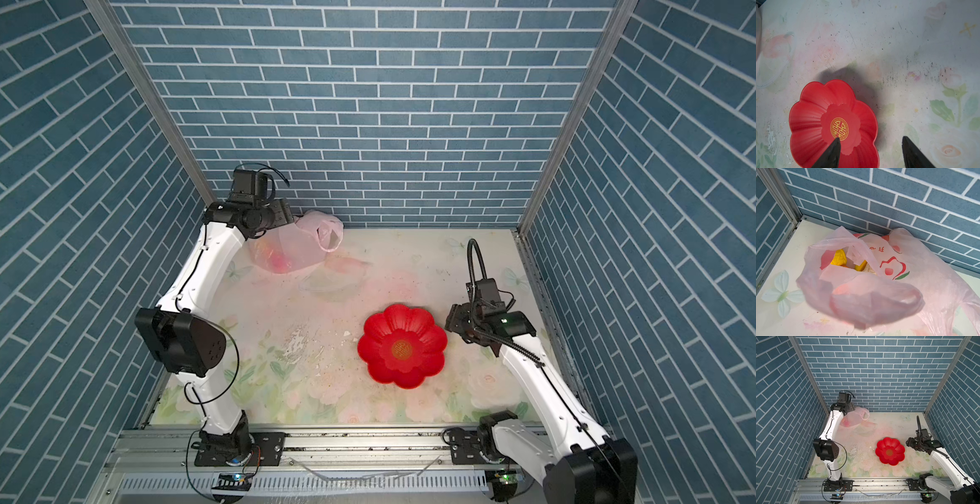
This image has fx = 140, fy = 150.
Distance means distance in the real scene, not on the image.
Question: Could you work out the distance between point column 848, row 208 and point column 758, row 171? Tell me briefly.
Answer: ~21.2 centimeters

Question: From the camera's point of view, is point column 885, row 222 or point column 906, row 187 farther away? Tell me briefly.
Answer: The farther one is point column 885, row 222.

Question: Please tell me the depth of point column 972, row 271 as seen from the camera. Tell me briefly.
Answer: It's roughly 43.7 centimeters from the lens.

